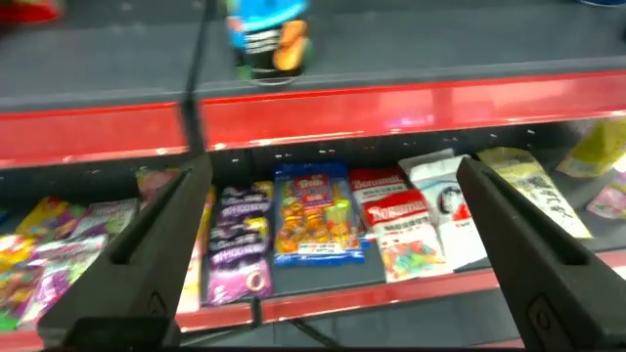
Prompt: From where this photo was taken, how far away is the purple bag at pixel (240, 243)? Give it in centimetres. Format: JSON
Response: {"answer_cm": 58.8}

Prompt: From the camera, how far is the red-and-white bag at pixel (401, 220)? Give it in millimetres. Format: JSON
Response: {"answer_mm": 604}

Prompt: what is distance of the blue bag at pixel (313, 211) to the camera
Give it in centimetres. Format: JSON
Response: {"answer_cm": 61.4}

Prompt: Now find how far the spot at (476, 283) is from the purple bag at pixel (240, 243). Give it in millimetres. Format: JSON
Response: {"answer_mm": 443}

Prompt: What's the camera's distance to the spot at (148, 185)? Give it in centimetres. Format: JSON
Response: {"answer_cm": 66.0}

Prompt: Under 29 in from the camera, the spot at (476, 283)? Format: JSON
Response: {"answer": true}

